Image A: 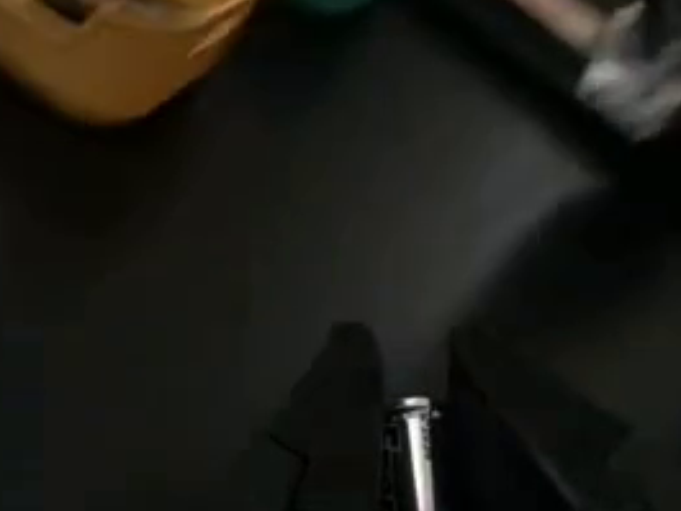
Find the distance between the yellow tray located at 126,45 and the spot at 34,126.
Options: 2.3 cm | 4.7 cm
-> 4.7 cm
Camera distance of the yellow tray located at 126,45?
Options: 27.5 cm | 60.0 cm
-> 27.5 cm
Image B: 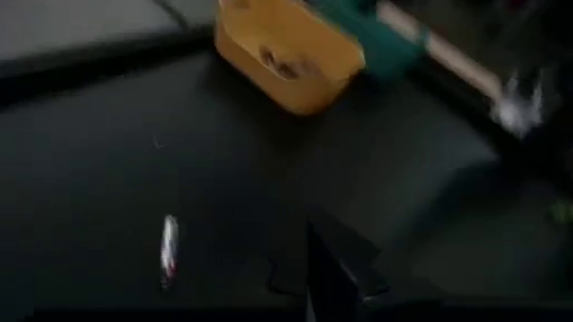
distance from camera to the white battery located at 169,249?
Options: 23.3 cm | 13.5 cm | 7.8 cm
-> 23.3 cm
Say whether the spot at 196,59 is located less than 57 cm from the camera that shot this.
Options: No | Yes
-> Yes
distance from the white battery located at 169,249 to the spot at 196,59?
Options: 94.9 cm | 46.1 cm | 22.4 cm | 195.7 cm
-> 22.4 cm
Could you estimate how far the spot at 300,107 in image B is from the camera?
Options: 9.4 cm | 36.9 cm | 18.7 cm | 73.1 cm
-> 36.9 cm
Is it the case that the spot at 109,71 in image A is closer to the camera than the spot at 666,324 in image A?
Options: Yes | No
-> Yes
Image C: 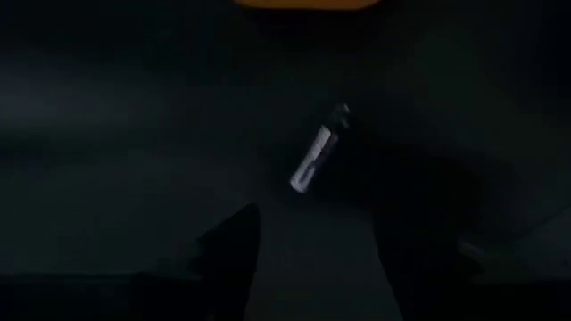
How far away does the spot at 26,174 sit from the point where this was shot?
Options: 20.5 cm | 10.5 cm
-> 20.5 cm
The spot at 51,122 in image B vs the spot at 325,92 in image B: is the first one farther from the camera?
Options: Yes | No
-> No
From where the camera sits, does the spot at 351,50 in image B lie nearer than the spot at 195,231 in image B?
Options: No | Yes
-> No
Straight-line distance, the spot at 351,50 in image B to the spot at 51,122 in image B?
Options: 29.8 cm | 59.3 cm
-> 29.8 cm
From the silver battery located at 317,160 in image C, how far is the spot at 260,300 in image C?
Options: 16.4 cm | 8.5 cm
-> 8.5 cm
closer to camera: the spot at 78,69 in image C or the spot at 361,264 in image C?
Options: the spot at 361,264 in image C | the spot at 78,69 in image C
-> the spot at 361,264 in image C
